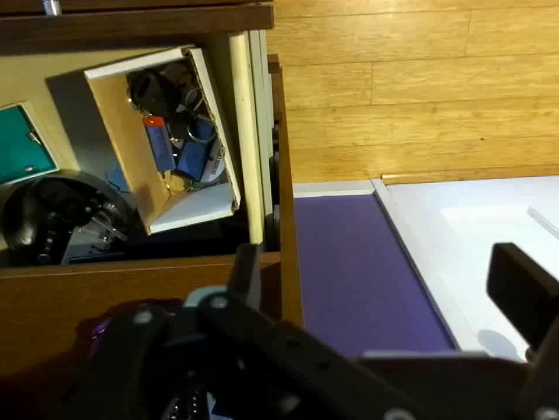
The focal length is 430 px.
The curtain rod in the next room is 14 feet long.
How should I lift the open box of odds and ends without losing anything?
Keep it level, supporting it from underneath.
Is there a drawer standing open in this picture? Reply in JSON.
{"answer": "yes"}
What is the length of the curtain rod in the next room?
14 feet
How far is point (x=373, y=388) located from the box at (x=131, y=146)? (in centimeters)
35.6
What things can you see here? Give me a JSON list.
["open drawer", "open box of small items", "green object", "round black container", "wooden floor", "purple surface", "white panel", "black gripper"]
